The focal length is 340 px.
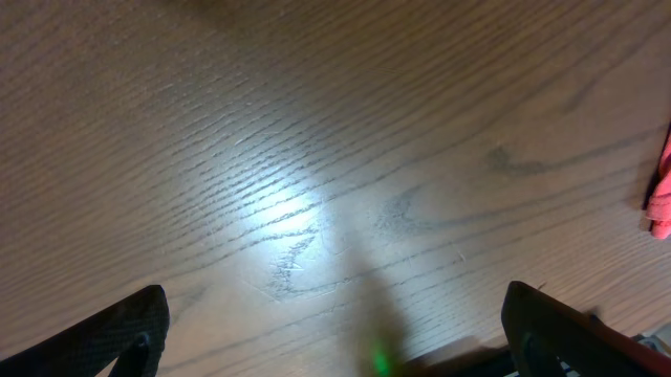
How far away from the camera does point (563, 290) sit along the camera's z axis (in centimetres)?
28.3

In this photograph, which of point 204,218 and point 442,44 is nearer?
point 442,44

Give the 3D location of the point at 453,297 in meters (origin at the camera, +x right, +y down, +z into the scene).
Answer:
(0.096, 0.088, 0.269)

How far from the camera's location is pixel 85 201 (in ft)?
0.639

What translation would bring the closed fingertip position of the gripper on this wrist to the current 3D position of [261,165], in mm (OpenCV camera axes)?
(-41, -47, 104)

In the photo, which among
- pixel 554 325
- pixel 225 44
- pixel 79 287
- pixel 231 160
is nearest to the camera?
pixel 554 325

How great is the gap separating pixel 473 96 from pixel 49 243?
0.875ft

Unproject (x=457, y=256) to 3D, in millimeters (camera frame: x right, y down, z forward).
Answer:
(92, 51, 250)

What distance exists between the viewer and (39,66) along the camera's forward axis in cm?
16.1

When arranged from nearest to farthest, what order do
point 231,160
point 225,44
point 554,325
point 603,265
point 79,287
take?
1. point 554,325
2. point 225,44
3. point 231,160
4. point 79,287
5. point 603,265

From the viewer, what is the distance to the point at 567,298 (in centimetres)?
28.9

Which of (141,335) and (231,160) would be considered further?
(231,160)

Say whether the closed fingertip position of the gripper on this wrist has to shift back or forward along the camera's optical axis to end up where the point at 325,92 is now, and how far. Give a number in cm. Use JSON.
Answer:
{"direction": "forward", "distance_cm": 9.0}

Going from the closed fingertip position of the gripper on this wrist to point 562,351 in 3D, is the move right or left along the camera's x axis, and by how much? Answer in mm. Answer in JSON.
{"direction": "right", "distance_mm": 48}

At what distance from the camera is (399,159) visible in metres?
0.208

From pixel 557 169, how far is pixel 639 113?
0.191 feet

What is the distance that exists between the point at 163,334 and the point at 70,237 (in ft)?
0.509

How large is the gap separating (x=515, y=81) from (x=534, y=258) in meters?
0.143

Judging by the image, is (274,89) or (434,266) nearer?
(274,89)

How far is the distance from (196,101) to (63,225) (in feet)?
0.372

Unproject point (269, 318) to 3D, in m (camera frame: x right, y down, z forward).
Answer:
(-0.047, 0.099, 0.254)

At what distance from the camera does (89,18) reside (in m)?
0.155

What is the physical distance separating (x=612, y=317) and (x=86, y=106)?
17.22 inches

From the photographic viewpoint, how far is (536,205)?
23.8 cm

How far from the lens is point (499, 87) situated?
7.70 inches

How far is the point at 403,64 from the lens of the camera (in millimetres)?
183

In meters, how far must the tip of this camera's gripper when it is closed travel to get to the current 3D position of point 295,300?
0.164
